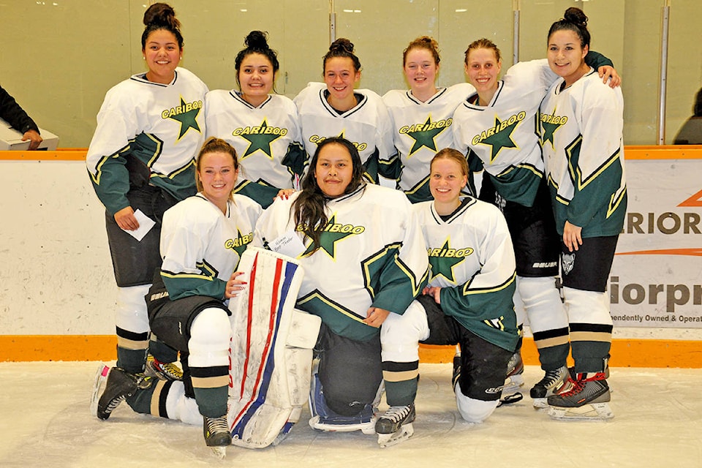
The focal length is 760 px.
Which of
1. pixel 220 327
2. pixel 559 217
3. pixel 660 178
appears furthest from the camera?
pixel 660 178

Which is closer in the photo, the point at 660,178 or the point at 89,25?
the point at 660,178

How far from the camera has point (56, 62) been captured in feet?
14.2

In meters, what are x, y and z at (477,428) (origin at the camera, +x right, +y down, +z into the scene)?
(0.46, 0.71, 2.77)

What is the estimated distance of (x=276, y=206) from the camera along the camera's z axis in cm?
276

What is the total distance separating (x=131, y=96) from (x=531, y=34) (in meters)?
2.19

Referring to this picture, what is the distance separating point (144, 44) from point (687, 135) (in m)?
2.68

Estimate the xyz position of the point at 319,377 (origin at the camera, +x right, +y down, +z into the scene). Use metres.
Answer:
(-0.11, 0.52, 2.75)

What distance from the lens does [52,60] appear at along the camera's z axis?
14.2ft

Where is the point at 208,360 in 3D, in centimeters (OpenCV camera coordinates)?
(-46, 41, 245)

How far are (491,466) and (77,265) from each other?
2.32 meters

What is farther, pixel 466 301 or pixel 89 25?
pixel 89 25

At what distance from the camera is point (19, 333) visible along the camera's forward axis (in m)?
3.74

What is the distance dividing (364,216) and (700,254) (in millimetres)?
1785

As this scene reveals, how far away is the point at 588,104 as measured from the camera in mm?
2768

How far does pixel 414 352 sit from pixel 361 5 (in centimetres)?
229

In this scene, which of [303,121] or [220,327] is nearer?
[220,327]

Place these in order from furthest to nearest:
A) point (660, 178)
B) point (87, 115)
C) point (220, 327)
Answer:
point (87, 115) > point (660, 178) > point (220, 327)

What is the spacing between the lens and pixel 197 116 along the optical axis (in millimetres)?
3137

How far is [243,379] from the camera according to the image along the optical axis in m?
2.63

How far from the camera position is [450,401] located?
3115 mm

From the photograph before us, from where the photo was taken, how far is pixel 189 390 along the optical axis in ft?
9.18

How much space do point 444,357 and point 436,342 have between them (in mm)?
984
